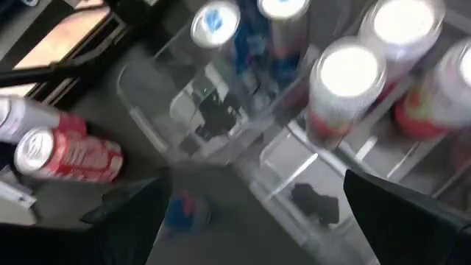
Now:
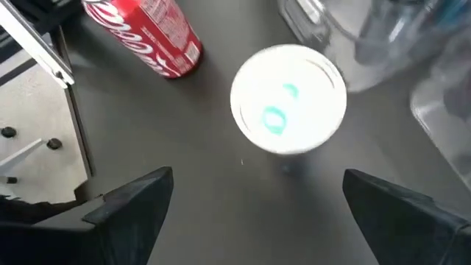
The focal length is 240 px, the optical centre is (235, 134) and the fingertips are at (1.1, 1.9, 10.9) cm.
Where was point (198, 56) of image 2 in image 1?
[122, 162]
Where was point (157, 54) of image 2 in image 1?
[88, 177]
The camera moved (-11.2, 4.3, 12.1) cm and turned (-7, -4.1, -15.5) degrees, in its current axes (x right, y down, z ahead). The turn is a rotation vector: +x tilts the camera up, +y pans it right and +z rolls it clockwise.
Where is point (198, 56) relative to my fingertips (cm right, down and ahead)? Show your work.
Same point in image 1: (122, 162)
Lens distortion: small
Without the rotation = (122, 162) rotated by (7, 4.1, 15.5) degrees = (143, 105)
Disparity in x = 143 − 198 = -55 px
Pixels from centre = 143 − 235 = -92 px
Depth = (focal length × move right − pixels from centre × move ahead) / disparity = (240 × (-11.2) − (-92) × 12.1) / (-55) = (-2688 − (-1113.2)) / (-55) = -1574.8 / (-55) = 28.6 cm
Right of the camera = (x − centre x) × depth / focal length = (198 − 235) × 28.6 / 240 = -4.4 cm
Down from the camera = (y − centre y) × depth / focal length = (56 − 134) × 28.6 / 240 = -9.3 cm
Offset = (right, down, depth) − fingertips = (-4.4, -9.3, 28.6) − (1.1, 1.9, 10.9) = (-5.5, -11.2, 17.7) cm
If I closed now, would that point be between the fingertips? no
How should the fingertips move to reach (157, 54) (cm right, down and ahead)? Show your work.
Same point in image 1: (88, 177)
Lens distortion: small
Without the rotation = (88, 177) rotated by (7, 4.1, 15.5) degrees = (109, 110)
Disparity in y = 110 − 54 = 56 px
Pixels from centre = 110 − 134 = -24 px
Depth = (focal length × move down − pixels from centre × move ahead) / disparity = (240 × 4.3 − (-24) × 12.1) / 56 = (1032 − (-290.4)) / 56 = 1322.4 / 56 = 23.6 cm
Right of the camera = (x − centre x) × depth / focal length = (157 − 235) × 23.6 / 240 = -7.7 cm
Down from the camera = (y − centre y) × depth / focal length = (54 − 134) × 23.6 / 240 = -7.9 cm
Offset = (right, down, depth) − fingertips = (-7.7, -7.9, 23.6) − (1.1, 1.9, 10.9) = (-8.8, -9.8, 12.7) cm
If I closed now, would that point be between the fingertips? no
